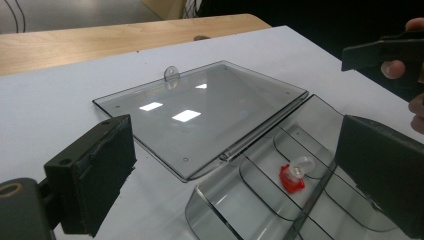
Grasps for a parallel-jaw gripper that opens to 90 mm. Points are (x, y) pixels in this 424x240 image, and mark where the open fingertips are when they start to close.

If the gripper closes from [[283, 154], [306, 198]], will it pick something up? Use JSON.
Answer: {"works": true}

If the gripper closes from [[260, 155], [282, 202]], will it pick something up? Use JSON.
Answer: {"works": false, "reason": "misses"}

